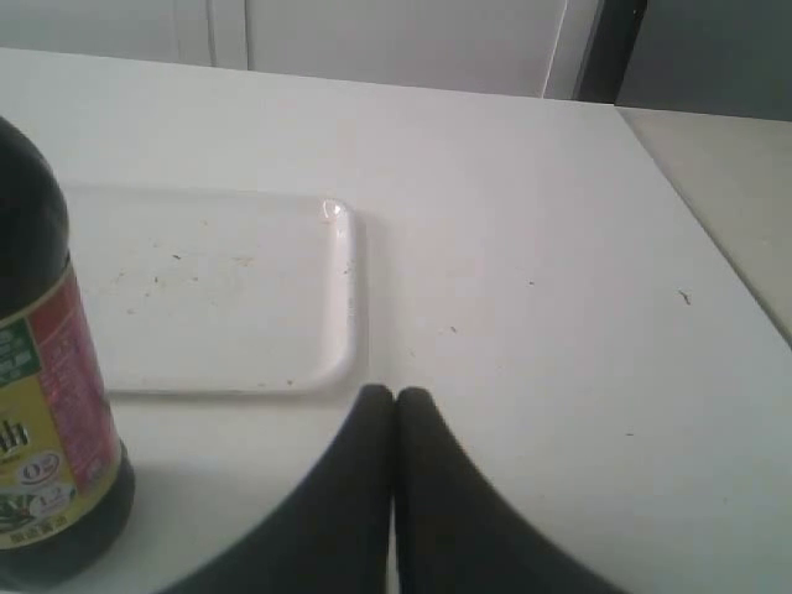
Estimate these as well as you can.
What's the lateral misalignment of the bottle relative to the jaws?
Left 10.6 cm
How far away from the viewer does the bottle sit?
20.2 cm
